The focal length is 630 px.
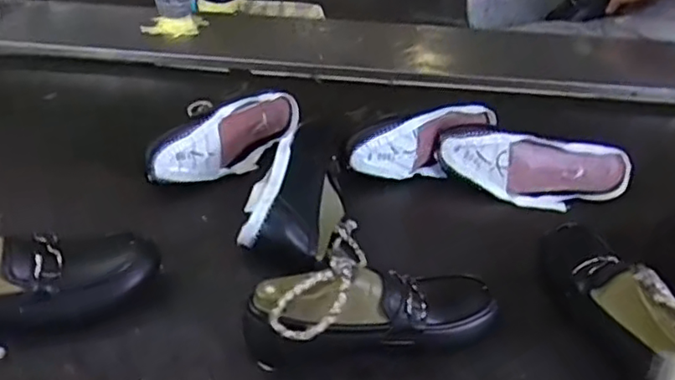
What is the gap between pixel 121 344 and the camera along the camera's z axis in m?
0.58

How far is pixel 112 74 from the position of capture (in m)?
1.01

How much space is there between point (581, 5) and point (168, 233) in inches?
39.52

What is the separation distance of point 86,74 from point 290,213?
1.777ft

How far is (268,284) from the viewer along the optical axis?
530mm

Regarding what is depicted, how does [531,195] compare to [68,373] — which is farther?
[531,195]

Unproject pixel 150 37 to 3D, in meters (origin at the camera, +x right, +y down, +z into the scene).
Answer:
(-0.327, -0.267, 1.099)

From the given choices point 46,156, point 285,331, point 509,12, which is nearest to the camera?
point 285,331

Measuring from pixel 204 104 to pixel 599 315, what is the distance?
604 mm

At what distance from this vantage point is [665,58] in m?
1.19

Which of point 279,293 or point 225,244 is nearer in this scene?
point 279,293

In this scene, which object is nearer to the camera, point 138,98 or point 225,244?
point 225,244

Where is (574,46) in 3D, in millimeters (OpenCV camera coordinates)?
(495, -300, 1316)

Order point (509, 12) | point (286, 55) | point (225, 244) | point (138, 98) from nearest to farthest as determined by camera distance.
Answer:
point (225, 244) < point (138, 98) < point (286, 55) < point (509, 12)

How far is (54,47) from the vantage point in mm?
1059

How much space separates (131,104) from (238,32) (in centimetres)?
28.5

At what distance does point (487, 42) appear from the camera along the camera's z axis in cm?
142.3

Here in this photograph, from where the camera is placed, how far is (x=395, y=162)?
809 millimetres

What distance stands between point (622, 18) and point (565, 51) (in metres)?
0.12

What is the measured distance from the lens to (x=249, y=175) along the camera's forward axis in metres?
0.80

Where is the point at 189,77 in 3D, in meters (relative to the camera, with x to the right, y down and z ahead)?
(-0.244, -0.186, 1.039)

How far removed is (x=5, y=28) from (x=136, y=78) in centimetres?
27.7

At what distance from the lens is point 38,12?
110.9 cm
